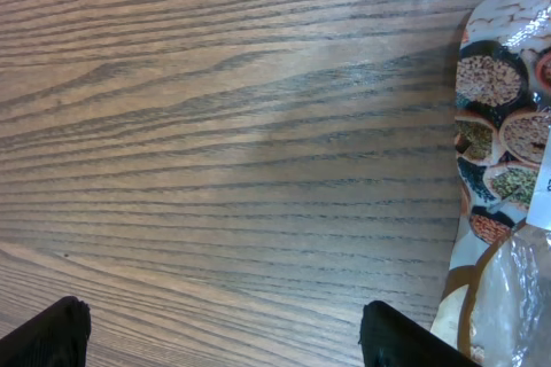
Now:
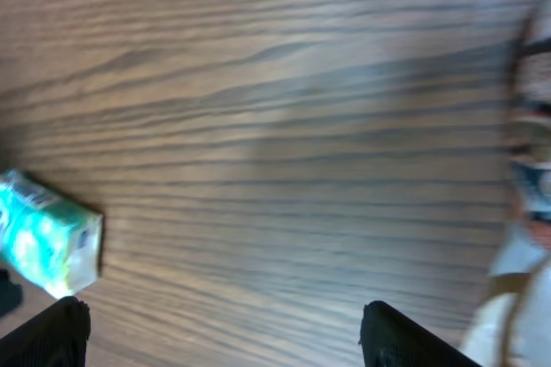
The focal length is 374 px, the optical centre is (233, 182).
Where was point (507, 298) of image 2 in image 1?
[463, 291]
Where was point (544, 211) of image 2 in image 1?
[489, 206]
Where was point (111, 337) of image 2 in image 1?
[101, 340]
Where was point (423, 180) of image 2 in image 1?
[380, 179]
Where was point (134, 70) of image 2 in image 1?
[107, 82]
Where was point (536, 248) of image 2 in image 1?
[485, 241]
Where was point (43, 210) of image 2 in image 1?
moved
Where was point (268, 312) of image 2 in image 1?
[245, 312]
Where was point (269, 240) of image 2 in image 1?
[241, 241]
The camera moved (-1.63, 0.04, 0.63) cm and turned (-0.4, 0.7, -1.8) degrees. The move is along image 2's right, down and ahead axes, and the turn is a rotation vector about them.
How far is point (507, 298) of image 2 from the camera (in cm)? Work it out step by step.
In image 1: (463, 291)
Lens distortion: small
Without the rotation = (463, 291) rotated by (0.4, -0.7, 1.8) degrees = (453, 294)
Shift in x = 453 - 507 = -54 px
Pixels from centre = 453 - 233 = 220 px
Depth = (focal length · move right - pixels from centre · move ahead) / shift = (374 · (-1.63) - 220 · 0.63) / (-54) = (-609.62 - 138.6) / (-54) = -748.22 / (-54) = 13.9 cm
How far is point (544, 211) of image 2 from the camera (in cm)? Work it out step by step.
In image 1: (489, 206)
Lens distortion: small
Without the rotation = (489, 206) rotated by (0.4, -0.7, 1.8) degrees = (481, 211)
Shift in x = 481 - 544 = -63 px
Pixels from centre = 481 - 233 = 248 px
Depth = (focal length · move right - pixels from centre · move ahead) / shift = (374 · (-1.63) - 248 · 0.63) / (-63) = (-609.62 - 156.24) / (-63) = -765.86 / (-63) = 12.2 cm
